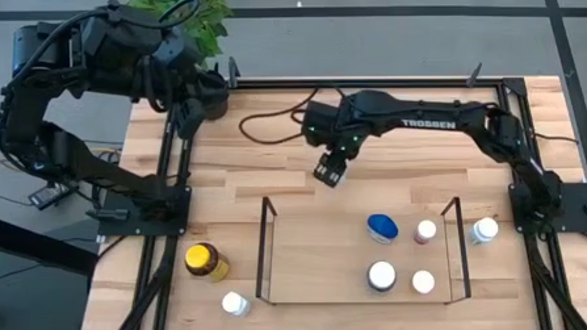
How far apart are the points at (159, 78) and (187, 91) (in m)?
0.04
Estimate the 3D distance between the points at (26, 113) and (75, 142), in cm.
15.5
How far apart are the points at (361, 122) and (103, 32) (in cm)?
41.1
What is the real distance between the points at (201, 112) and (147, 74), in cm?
8.6
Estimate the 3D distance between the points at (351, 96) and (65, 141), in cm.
49.2
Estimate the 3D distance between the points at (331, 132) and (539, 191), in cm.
46.7
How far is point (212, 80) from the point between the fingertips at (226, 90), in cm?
2.7
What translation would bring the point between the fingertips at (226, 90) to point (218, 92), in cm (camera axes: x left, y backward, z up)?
0.3, 3.4, -0.9
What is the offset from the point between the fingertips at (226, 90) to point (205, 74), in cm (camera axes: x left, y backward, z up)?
2.6, 2.7, 2.1
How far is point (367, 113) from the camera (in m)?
0.73
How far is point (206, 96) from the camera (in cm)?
64.5
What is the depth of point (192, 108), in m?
0.57
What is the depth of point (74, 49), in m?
0.49
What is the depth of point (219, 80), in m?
0.68
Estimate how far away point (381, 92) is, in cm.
75.0
